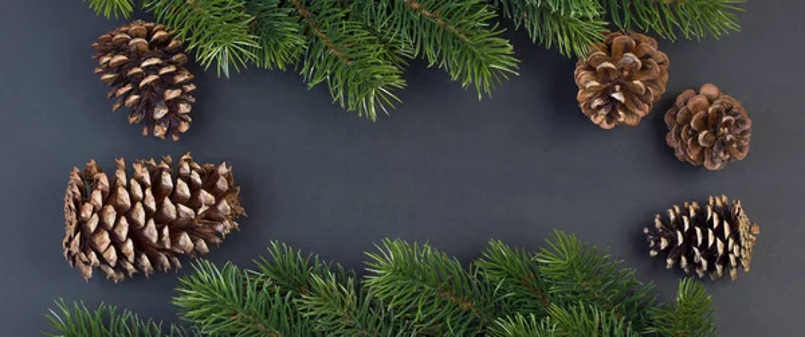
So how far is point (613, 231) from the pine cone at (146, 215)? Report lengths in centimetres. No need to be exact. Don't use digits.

Twenty-eight centimetres

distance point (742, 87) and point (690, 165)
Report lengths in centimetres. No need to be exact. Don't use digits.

Six centimetres

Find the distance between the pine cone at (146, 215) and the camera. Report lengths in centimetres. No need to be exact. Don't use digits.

Eighty-one centimetres

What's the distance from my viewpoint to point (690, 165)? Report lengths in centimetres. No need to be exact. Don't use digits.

Eighty-eight centimetres

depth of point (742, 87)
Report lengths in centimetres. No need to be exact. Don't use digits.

Eighty-eight centimetres

